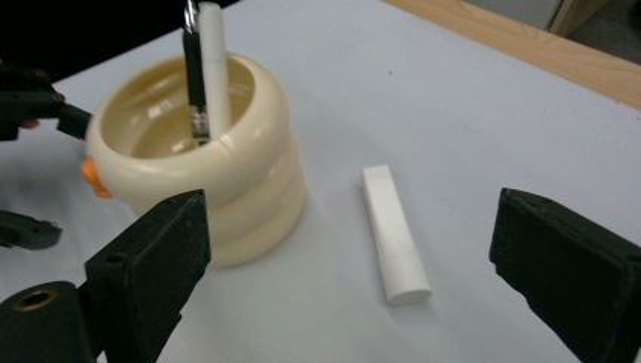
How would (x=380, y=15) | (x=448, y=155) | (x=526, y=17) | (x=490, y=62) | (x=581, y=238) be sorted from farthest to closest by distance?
(x=526, y=17) > (x=380, y=15) > (x=490, y=62) > (x=448, y=155) > (x=581, y=238)

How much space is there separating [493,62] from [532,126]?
0.282 ft

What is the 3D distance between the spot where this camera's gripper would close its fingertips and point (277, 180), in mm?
72

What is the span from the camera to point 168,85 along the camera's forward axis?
19.9 centimetres

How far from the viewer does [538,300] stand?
0.079m

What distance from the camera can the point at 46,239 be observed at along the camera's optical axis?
0.627 feet

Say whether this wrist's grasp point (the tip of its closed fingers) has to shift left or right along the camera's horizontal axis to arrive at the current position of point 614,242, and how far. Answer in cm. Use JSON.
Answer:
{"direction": "right", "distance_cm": 4.9}

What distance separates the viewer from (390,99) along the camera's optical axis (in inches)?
11.55

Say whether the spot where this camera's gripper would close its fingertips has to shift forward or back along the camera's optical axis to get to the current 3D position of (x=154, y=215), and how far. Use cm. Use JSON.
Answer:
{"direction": "back", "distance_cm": 3.5}

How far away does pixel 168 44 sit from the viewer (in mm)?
383

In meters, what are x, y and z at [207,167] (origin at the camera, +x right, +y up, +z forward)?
(-0.048, 0.006, 0.141)

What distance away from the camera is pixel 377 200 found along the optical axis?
0.209 metres

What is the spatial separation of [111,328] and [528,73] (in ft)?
1.149

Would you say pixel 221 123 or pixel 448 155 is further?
pixel 448 155

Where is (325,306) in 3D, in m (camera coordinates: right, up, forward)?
(0.003, -0.073, 0.193)

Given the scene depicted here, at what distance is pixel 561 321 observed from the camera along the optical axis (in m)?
0.073

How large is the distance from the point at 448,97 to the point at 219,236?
0.225 metres

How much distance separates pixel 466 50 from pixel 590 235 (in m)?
0.307

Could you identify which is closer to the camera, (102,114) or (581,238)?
(581,238)

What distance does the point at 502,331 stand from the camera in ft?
0.576

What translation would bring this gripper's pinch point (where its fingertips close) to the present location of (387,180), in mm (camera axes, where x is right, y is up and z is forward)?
(36, 7, 104)

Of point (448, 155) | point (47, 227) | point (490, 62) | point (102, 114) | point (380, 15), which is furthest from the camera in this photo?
point (380, 15)

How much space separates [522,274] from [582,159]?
21.0 centimetres

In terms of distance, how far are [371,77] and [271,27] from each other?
15.2 centimetres

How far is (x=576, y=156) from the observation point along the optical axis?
0.237m

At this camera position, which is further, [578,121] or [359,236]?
[578,121]

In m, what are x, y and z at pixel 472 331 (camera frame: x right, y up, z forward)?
(0.083, -0.082, 0.177)
